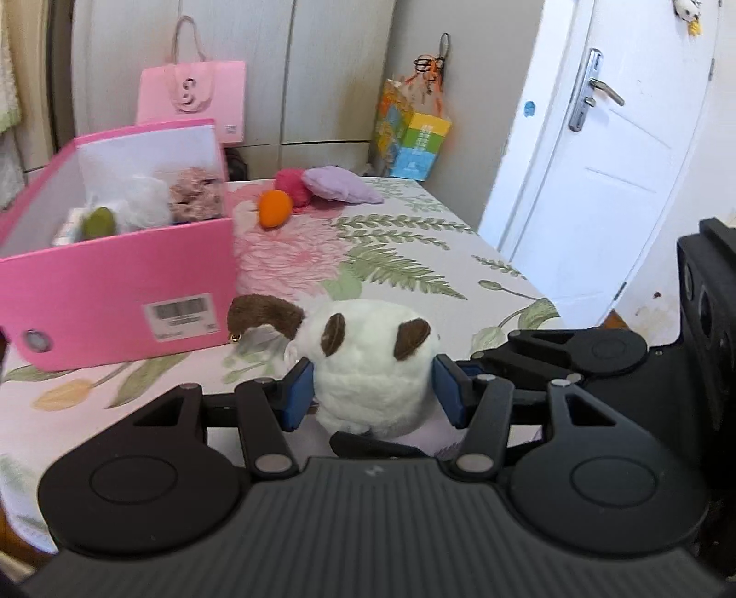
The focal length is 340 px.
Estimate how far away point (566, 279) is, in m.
1.045
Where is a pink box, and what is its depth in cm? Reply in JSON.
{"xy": [115, 295], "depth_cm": 17.6}
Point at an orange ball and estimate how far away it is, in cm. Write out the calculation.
Location: (275, 208)
Endpoints: (257, 209), (292, 209)
Span in the image = 292 - 257 = 35 px
Physical span ≈ 4.1 cm
Depth = focal length · physical span / span in the image = 340 · 4.1 / 35 = 39.8 cm
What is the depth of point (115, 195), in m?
0.364
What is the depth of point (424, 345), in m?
0.143
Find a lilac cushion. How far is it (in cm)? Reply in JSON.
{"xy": [342, 184], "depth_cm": 42.8}
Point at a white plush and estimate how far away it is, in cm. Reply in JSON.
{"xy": [372, 368], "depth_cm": 14.3}
